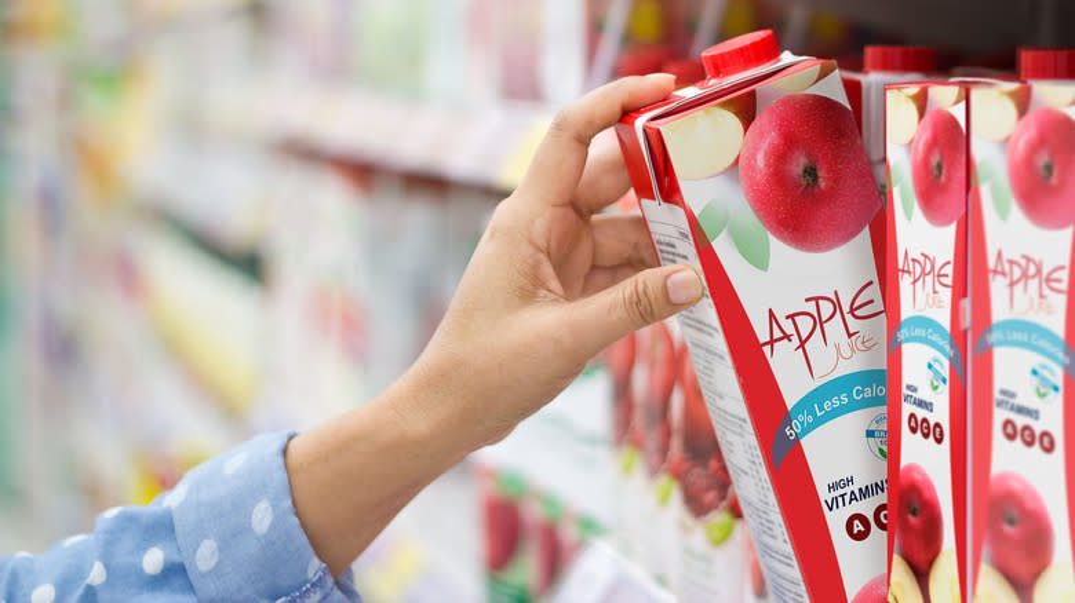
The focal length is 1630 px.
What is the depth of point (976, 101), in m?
0.572
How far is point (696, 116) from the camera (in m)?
0.625
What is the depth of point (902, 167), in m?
0.612
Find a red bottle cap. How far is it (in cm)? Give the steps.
Pixel: (740, 54)
Opposite edges: (704, 65), (775, 43)
Size in pixels = √((775 - 704)² + (65 - 43)²) = 74 px
Real size ≈ 2.9 cm
Distance = focal length × real size / size in pixels = 1630 × 2.9 / 74 = 63.9 cm
